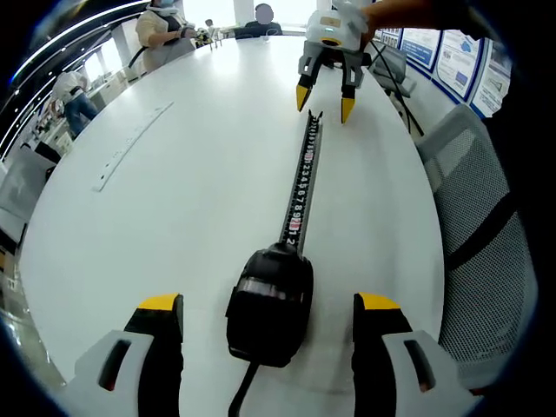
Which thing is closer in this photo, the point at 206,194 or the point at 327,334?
the point at 327,334

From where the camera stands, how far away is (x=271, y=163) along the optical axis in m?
0.25

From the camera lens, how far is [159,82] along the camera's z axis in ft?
1.73

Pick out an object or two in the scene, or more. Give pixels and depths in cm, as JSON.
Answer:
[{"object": "bench", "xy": [175, 190], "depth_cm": 22.9}]

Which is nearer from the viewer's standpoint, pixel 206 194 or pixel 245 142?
pixel 206 194

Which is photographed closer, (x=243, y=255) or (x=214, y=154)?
(x=243, y=255)

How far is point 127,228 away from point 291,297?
246 mm

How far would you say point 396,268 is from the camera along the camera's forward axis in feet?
0.56

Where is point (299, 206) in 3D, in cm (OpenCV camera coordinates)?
(2.9, -0.6, 20.5)

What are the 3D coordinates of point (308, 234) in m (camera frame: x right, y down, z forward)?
(0.038, 0.024, 0.197)

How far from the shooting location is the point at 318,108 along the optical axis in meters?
0.32

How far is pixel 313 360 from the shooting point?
131mm

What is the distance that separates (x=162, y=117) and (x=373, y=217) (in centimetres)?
47.3

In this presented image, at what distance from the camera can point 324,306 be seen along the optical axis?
159 mm

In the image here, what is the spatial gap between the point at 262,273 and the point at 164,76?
97.7 cm

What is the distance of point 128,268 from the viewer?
17.3 centimetres

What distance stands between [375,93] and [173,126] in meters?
0.54

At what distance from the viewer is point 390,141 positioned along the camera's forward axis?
0.28m
